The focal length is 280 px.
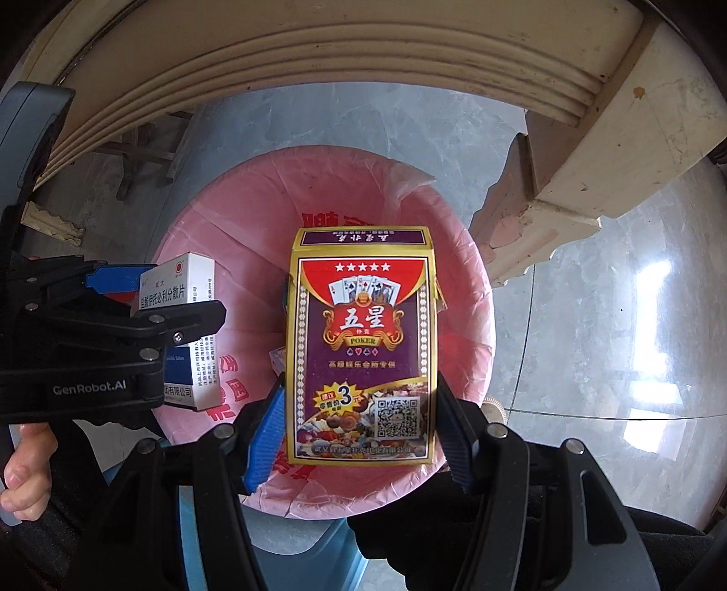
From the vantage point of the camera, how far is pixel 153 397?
0.07 metres

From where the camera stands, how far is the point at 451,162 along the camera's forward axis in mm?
461

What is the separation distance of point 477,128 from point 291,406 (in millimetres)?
620

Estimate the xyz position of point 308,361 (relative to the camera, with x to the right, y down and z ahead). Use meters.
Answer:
(-0.020, 0.021, 0.106)

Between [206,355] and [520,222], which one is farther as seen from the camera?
[520,222]

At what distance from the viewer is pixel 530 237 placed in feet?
0.62

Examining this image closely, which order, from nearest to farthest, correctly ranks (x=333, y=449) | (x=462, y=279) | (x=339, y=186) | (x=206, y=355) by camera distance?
(x=333, y=449), (x=206, y=355), (x=462, y=279), (x=339, y=186)

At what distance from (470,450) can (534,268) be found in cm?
45.4

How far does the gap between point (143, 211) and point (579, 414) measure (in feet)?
3.57

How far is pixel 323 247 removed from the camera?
116 mm

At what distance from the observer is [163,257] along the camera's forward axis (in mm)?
184

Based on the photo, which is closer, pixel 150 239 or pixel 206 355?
pixel 206 355

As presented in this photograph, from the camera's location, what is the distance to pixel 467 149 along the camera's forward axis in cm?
46.2

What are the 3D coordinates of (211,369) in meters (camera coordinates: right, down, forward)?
(-0.082, 0.034, 0.135)

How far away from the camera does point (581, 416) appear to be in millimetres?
367

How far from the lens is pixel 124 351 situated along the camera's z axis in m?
0.07

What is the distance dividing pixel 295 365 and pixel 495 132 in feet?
2.03

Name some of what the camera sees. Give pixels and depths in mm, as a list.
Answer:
- medicine box (198, 282): 134 mm
- pink-lined bin (227, 237): 233 mm
